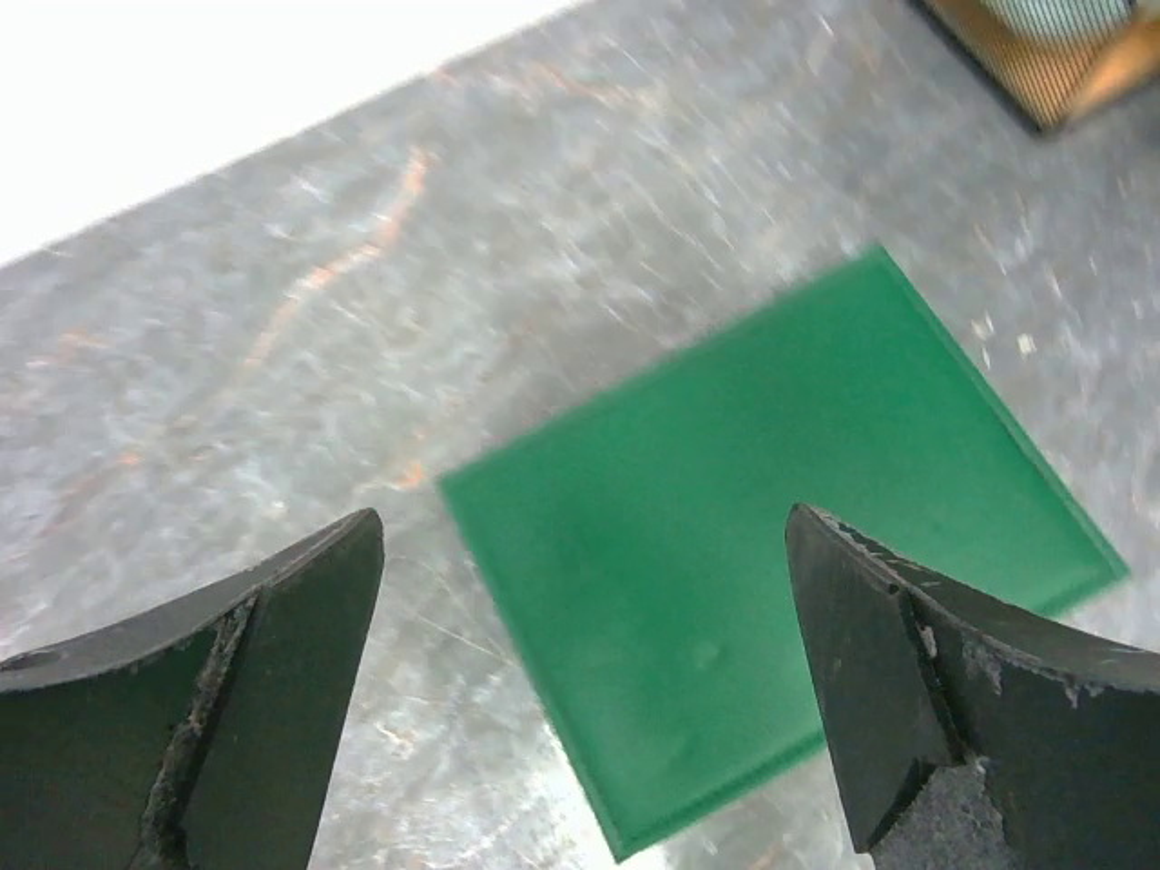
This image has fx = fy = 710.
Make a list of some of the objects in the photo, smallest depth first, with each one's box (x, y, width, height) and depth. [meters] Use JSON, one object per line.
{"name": "green tray", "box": [442, 250, 684, 609], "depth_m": 0.293}
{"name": "mesh basket", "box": [921, 0, 239, 129], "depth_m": 0.401}

